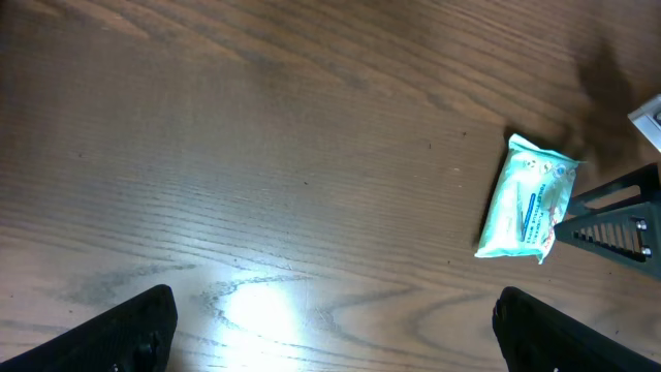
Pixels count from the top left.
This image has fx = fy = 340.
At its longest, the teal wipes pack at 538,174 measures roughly 0.115 metres.
